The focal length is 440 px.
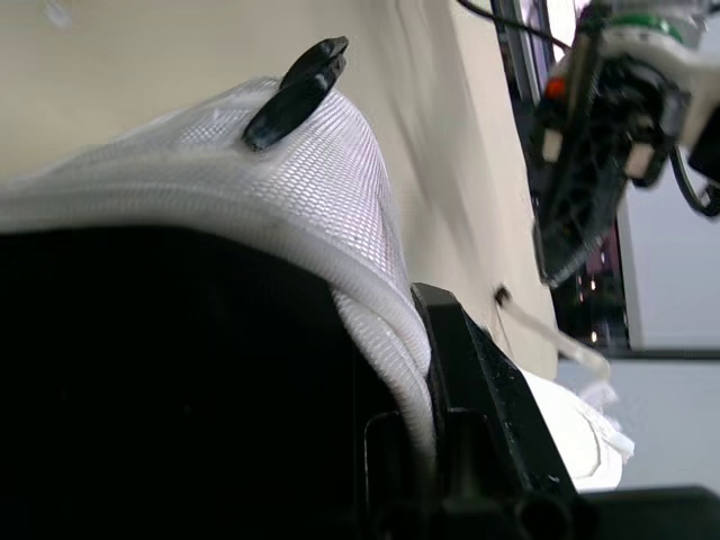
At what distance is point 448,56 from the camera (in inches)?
14.69

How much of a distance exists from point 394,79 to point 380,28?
30 mm

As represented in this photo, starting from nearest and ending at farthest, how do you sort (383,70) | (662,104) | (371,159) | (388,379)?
(388,379)
(371,159)
(662,104)
(383,70)

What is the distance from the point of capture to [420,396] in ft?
0.189

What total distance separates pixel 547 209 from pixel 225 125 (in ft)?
0.549

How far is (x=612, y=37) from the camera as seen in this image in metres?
0.198

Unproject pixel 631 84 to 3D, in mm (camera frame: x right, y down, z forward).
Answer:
(119, -83, 193)

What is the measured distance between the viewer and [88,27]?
10.6 cm

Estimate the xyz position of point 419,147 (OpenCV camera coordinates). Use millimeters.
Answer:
(40, -88, 312)

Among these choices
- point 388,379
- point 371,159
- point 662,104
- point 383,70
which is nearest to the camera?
point 388,379

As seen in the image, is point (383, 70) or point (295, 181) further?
point (383, 70)

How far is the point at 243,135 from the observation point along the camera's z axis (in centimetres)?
6.6

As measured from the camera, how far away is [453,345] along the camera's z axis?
0.066 m

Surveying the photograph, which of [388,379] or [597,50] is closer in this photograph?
[388,379]

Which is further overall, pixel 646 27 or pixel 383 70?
pixel 383 70

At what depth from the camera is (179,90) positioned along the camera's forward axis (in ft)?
0.422

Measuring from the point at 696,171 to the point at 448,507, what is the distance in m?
0.217

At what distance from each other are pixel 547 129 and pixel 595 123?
0.075 ft

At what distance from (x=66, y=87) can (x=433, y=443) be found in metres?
0.111

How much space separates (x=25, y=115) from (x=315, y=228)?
81 millimetres

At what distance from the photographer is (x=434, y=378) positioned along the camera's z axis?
61 millimetres

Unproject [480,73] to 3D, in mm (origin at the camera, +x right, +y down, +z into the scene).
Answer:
(129, -217, 477)

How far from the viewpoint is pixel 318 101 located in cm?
7.5
